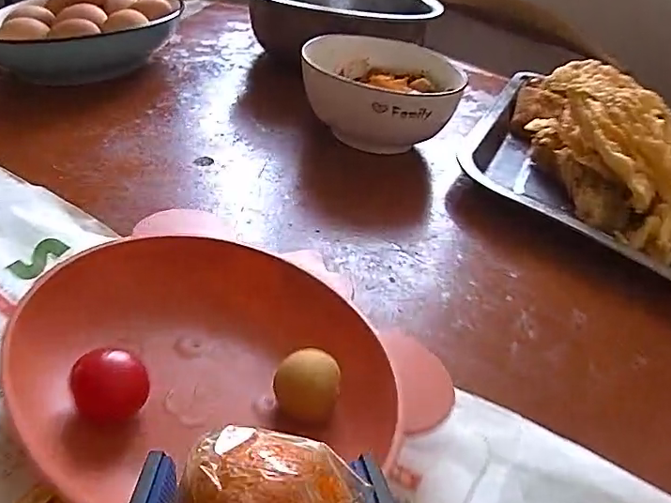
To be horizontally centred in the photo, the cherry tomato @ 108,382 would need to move right.
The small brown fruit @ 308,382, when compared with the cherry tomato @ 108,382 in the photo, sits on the right.
